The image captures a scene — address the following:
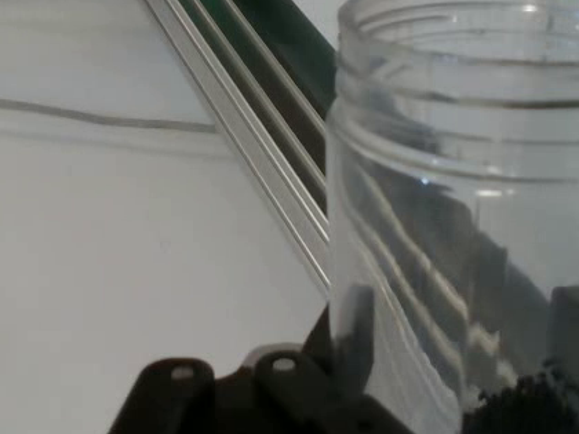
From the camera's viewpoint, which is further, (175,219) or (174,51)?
(174,51)

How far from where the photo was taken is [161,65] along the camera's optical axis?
0.782 m

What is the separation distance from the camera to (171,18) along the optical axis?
0.748 m

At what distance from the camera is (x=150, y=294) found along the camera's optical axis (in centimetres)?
60.4

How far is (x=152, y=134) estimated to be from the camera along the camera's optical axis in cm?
71.9

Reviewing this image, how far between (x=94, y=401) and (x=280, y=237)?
0.621ft

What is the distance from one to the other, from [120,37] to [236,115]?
0.703ft

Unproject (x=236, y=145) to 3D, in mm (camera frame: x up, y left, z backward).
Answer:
(59, 44, -681)

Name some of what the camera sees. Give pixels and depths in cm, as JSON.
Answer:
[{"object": "matte black linkage", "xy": [262, 431], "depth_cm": 13.7}]

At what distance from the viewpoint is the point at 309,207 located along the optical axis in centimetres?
58.0

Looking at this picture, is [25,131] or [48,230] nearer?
[48,230]

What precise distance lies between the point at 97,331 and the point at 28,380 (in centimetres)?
5.5

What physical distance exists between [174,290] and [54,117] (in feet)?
0.694

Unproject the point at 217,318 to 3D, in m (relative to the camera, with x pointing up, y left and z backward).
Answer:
(-0.072, 0.051, -0.595)

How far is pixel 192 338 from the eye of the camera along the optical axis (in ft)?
1.907

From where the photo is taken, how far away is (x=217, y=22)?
2.326 feet

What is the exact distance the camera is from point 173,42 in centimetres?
76.0

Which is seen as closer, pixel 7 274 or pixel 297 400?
pixel 297 400
